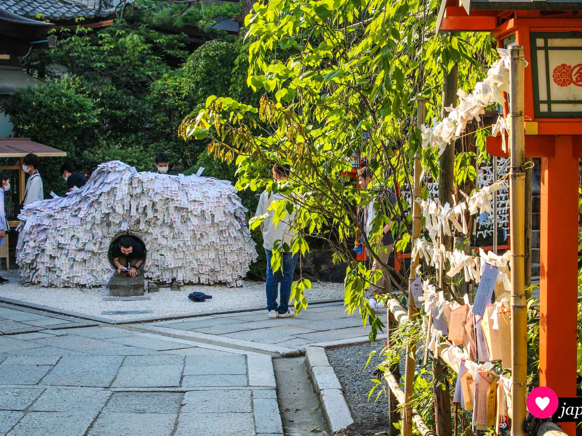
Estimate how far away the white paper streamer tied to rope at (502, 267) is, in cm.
239.8
